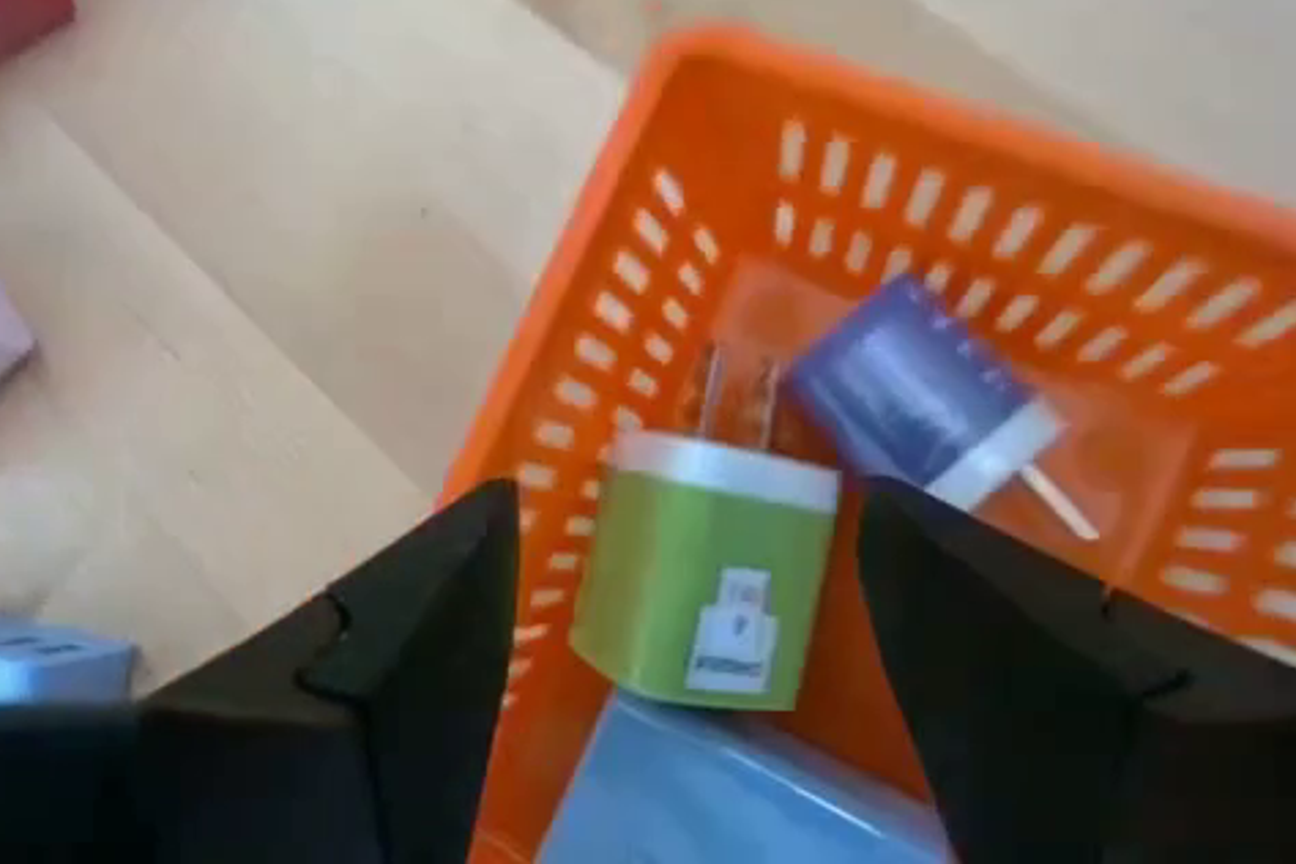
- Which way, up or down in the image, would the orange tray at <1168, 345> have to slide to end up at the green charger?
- down
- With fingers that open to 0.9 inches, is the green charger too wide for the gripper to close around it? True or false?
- true
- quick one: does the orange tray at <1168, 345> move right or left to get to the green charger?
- left
